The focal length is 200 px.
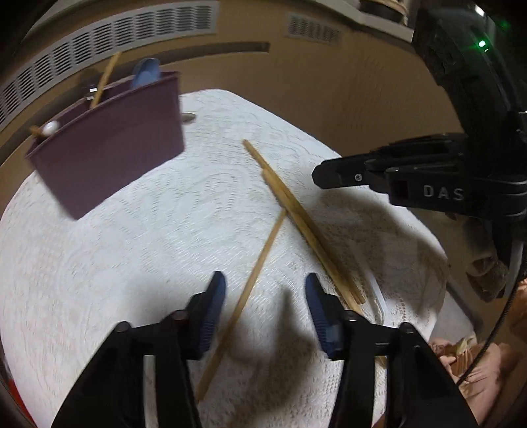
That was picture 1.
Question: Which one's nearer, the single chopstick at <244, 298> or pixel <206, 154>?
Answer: The nearer one is the single chopstick at <244, 298>.

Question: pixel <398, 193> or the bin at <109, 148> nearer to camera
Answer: Pixel <398, 193>, it seems.

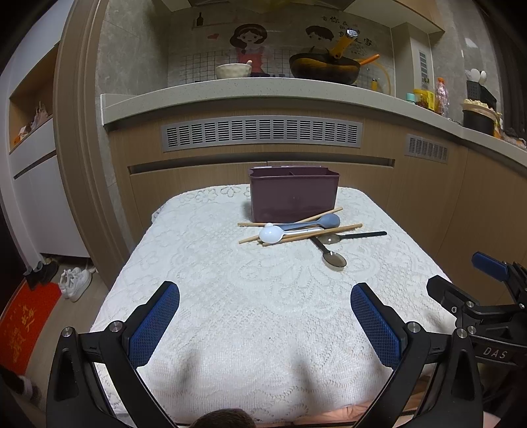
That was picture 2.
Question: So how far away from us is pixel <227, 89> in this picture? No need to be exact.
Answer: Close to 431 mm.

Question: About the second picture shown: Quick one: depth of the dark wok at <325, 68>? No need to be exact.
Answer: 561 mm, roughly.

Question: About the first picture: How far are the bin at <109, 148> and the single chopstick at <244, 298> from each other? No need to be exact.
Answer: They're about 194 mm apart.

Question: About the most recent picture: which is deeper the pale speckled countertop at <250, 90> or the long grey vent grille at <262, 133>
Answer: The long grey vent grille.

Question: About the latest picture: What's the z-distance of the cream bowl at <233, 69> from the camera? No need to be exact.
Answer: Depth: 474 mm.

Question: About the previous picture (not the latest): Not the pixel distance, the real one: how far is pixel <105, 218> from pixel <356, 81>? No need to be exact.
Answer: It's about 873 mm.

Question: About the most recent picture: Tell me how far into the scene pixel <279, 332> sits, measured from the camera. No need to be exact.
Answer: Approximately 214 mm.

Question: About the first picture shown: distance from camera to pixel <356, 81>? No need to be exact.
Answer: I'd say 592 mm.

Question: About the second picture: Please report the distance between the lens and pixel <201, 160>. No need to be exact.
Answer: 552 mm or so.

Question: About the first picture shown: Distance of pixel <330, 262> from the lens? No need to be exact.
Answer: Somewhere near 172 mm.

